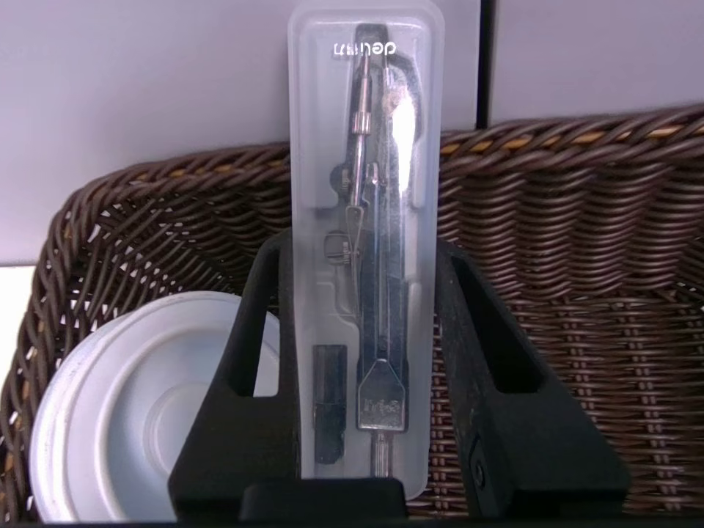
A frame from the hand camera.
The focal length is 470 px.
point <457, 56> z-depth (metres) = 0.135
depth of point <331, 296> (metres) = 0.144
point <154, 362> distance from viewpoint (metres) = 0.164
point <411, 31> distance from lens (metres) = 0.132
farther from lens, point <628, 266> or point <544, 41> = point <628, 266>
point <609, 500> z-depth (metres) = 0.080
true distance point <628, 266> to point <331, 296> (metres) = 0.141
